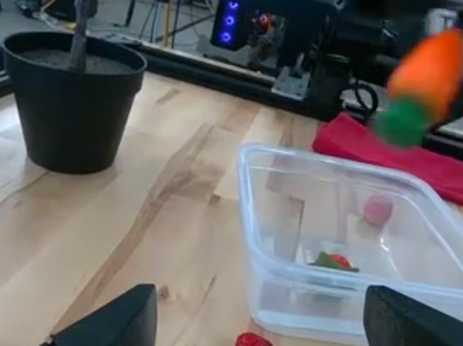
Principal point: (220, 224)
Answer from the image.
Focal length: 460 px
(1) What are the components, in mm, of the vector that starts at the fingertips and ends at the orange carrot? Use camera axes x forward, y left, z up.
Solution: 151, -107, 103
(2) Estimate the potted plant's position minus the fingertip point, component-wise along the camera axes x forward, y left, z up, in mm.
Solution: 257, 125, 120
